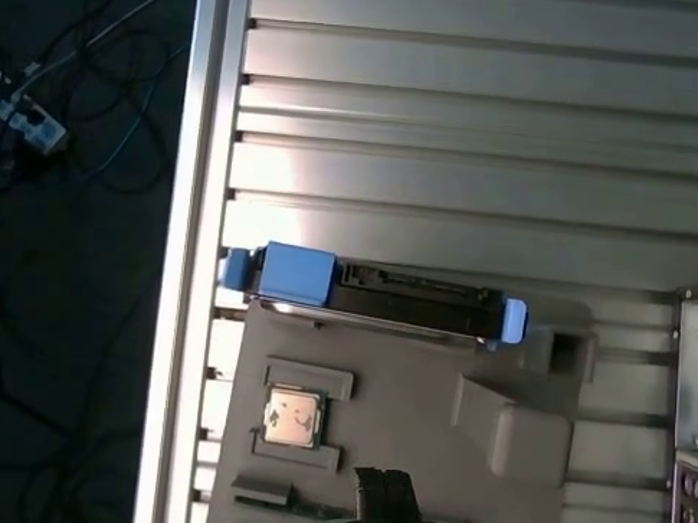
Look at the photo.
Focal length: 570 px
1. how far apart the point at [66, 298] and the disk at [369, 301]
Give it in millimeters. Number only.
1159
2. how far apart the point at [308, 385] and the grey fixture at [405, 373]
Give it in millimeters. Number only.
61
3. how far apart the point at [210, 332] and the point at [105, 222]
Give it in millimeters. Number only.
956
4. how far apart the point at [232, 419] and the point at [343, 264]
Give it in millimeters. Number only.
186
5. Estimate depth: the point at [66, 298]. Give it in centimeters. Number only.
120.2
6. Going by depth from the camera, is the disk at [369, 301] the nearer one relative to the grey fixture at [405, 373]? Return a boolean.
True
